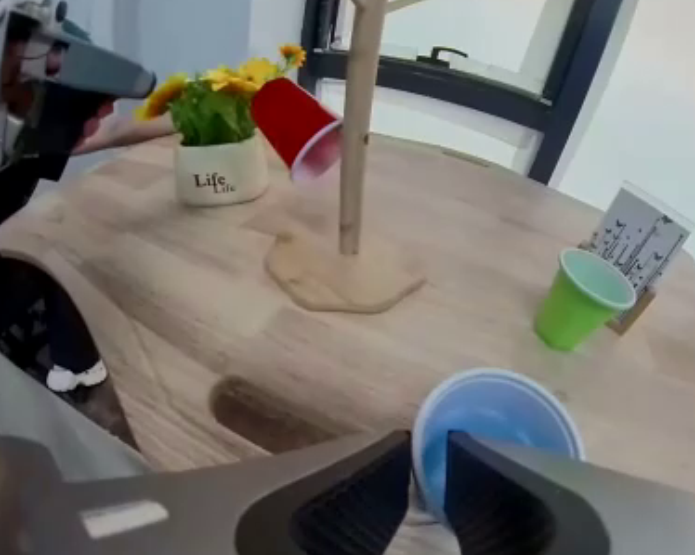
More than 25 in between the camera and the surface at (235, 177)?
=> no
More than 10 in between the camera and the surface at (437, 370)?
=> no
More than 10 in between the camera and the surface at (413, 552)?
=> no
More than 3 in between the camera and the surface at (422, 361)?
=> yes
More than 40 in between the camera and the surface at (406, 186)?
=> no
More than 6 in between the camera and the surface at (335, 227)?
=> yes
